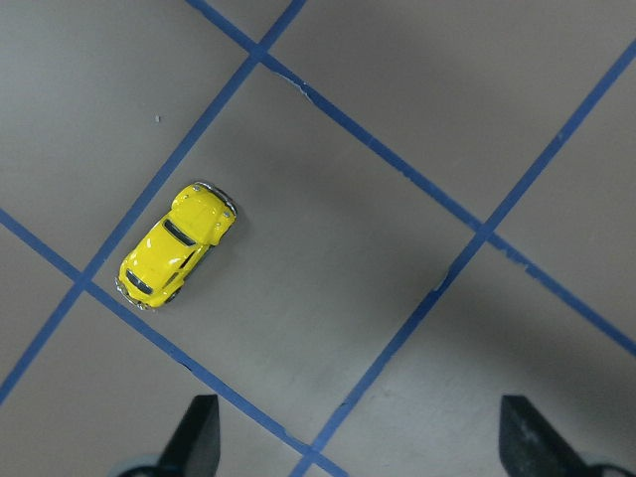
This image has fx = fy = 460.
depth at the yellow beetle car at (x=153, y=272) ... 34.8 centimeters
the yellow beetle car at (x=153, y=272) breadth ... 4.4 centimeters
